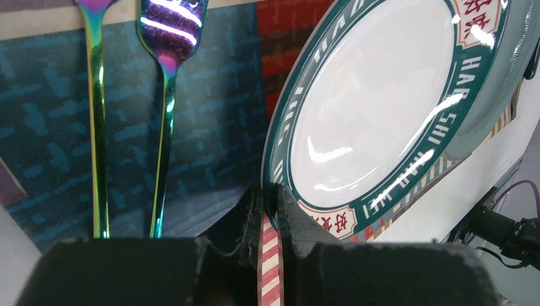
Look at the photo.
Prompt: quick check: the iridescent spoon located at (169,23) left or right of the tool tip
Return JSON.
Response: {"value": "left"}

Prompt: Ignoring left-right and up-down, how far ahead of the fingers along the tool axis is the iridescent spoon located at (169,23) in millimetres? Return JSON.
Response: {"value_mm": 20}

